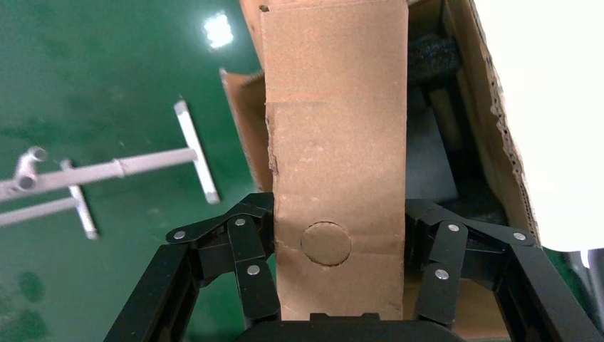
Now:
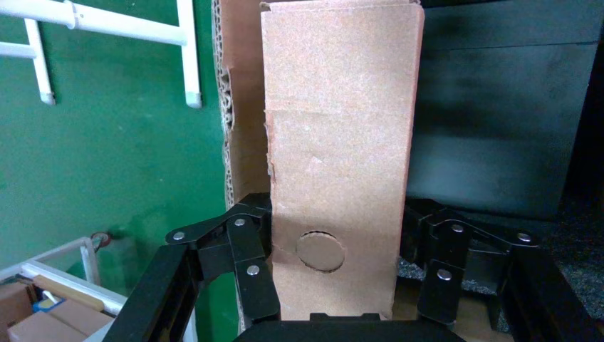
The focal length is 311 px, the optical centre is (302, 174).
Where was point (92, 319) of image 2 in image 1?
out of view
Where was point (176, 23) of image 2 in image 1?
[186, 145]
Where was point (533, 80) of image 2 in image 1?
[410, 135]
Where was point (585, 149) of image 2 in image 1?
[461, 158]
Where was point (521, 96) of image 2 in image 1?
[409, 144]
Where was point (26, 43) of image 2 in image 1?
[69, 195]
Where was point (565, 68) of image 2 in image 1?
[422, 125]
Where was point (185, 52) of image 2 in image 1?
[197, 164]
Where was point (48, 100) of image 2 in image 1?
[92, 236]
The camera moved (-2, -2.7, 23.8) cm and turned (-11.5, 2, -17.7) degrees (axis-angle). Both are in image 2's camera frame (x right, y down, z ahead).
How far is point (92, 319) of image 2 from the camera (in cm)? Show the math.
Same point in image 1: out of view, so can't triangulate
Estimated depth ≈ 110.8 cm
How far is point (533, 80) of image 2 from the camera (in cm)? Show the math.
Same point in image 1: (410, 135)
Lens distortion: small
Corrected for the turn = (410, 135) rotated by (11.5, -2, 17.7) degrees = (418, 106)
Shift in x = 418 − 533 = -115 px
Pixels from centre = 418 − 302 = 116 px
Depth = (focal length × move right − pixels from centre × move ahead) ÷ shift = (311 × (-2) − 116 × 23.8) ÷ (-115) = (-622 − 2760.8) ÷ (-115) = -3382.8 ÷ (-115) = 29.4 cm
